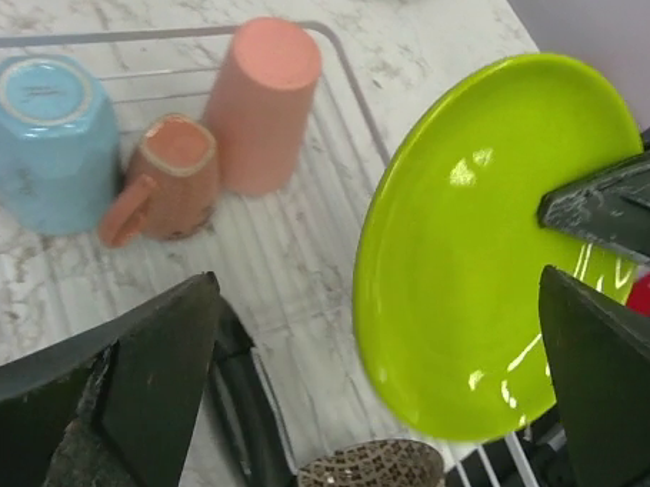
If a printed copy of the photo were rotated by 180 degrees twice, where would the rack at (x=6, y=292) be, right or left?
left
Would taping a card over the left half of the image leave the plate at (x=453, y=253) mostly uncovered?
yes
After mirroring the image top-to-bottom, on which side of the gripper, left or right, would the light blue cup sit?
left
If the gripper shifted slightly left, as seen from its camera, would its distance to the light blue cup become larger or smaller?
smaller
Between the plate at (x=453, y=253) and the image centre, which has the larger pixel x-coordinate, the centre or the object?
the object
